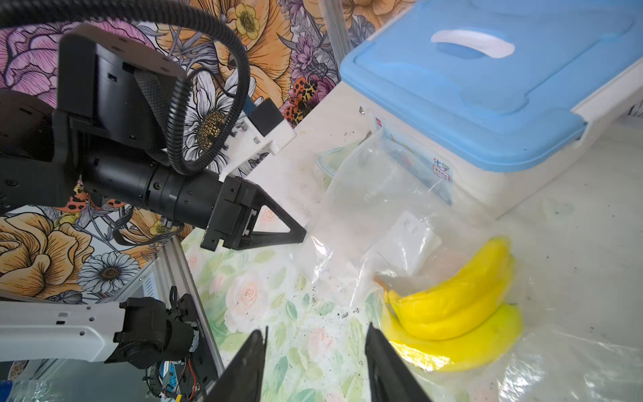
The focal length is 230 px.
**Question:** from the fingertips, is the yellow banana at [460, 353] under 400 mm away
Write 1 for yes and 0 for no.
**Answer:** 1

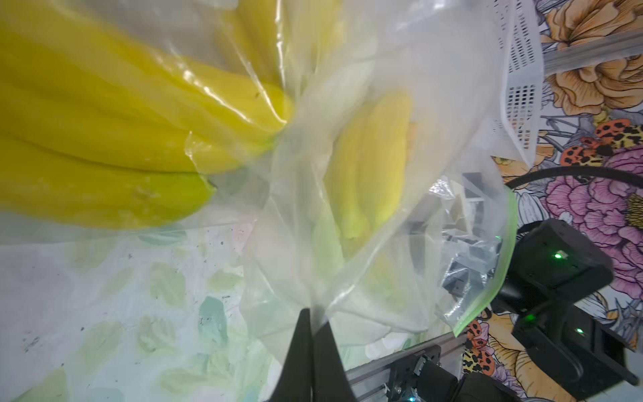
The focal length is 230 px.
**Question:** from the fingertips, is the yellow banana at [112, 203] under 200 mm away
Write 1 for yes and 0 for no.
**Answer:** 1

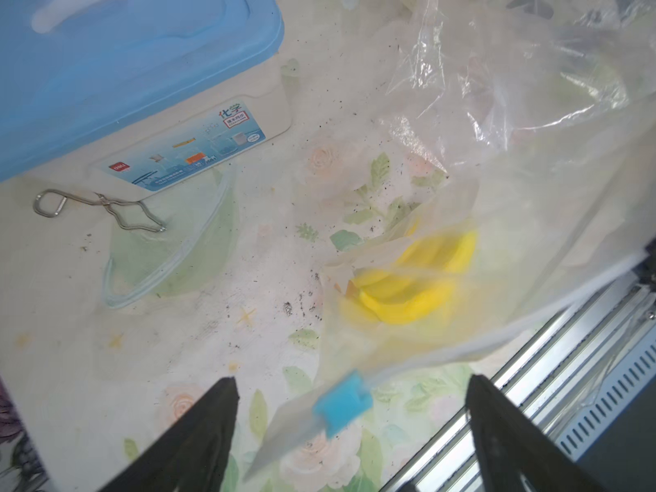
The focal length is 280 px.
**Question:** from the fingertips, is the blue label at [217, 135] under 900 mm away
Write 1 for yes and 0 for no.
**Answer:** 1

